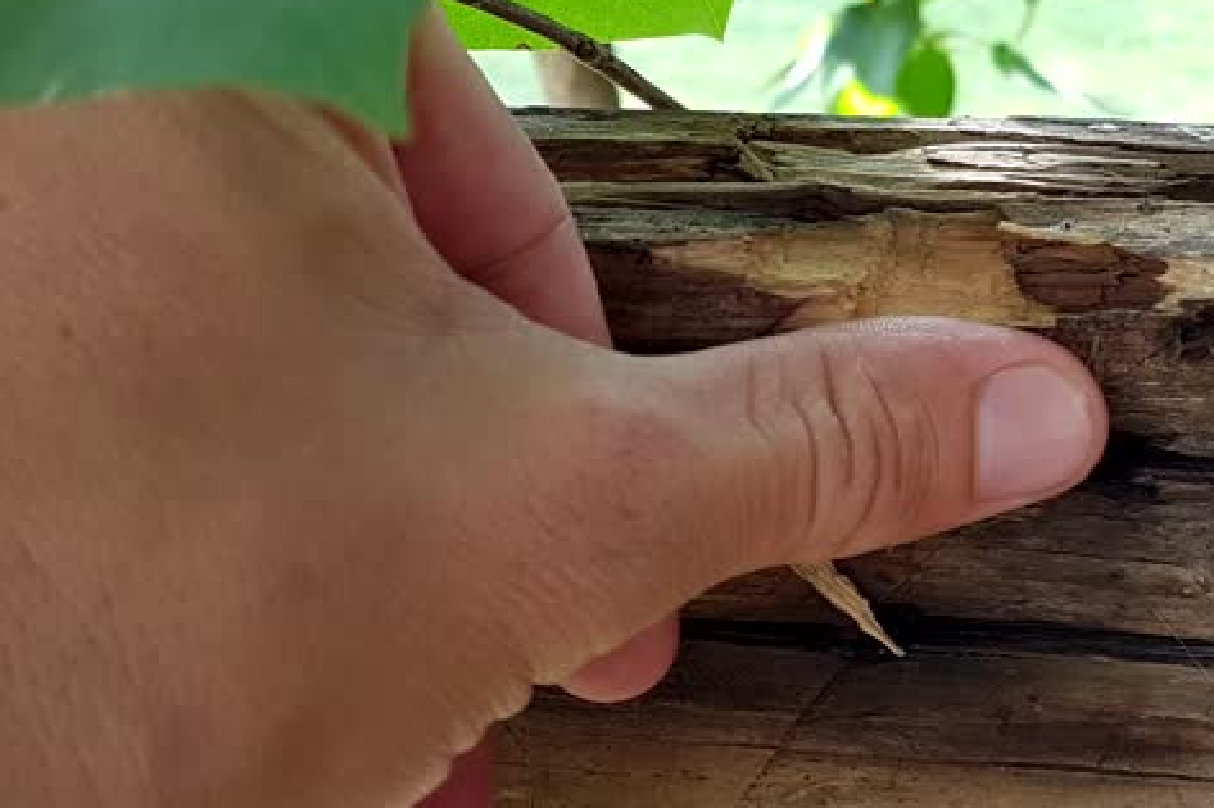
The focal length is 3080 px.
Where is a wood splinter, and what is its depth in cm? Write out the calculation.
Location: (848, 601)
Edge pixels: (791, 565), (904, 655)
Span in pixels = sqrt((904 - 791)^2 + (655 - 565)^2) = 144 px
Physical span ≈ 1.6 cm
Depth = focal length * physical span / span in pixels = 3080 * 1.6 / 144 = 34.2 cm
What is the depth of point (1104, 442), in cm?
33.1
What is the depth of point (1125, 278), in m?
0.33
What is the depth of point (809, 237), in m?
0.34
